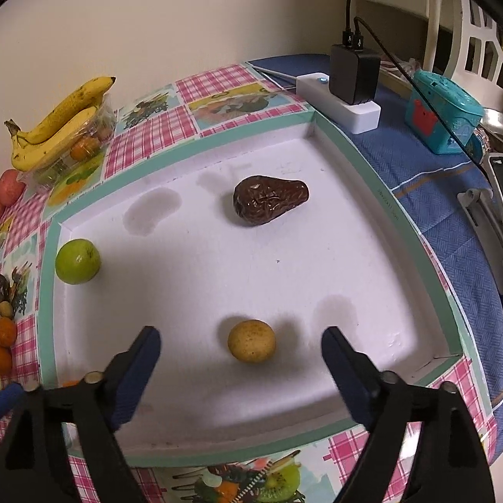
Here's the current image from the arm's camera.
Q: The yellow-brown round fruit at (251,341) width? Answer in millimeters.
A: 27 millimeters
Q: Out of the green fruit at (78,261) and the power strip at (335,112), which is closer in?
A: the green fruit
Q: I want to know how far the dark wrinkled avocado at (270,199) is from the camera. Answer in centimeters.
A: 14.8 centimeters
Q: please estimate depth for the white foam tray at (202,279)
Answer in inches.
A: 6.5 inches
